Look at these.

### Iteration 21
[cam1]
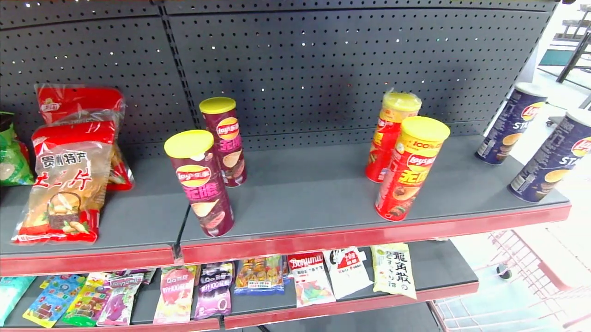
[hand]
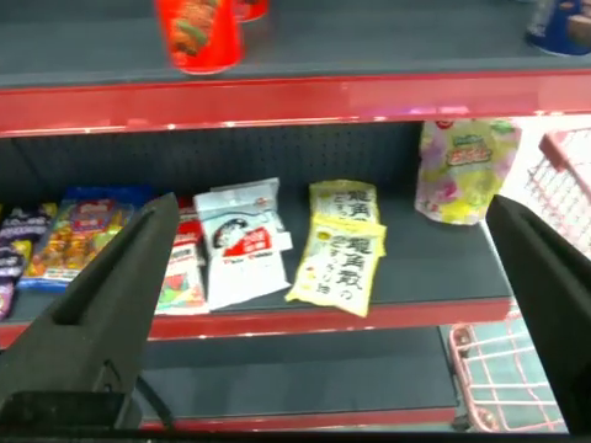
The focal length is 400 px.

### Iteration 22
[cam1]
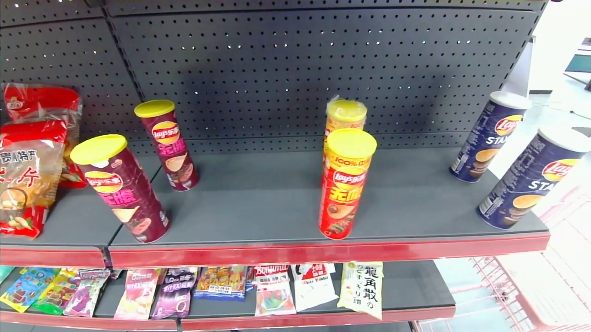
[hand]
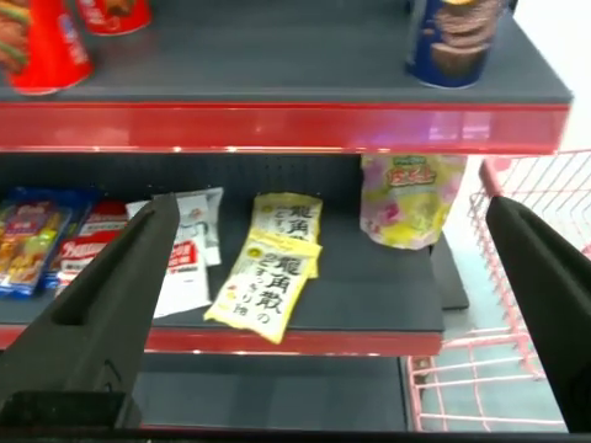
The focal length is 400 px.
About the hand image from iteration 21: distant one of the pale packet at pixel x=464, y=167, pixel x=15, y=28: the pale packet at pixel x=464, y=167
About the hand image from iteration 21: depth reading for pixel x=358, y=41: 40 cm
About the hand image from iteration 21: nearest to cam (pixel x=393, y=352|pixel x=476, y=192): pixel x=476, y=192
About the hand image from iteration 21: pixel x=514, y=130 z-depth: 69 cm
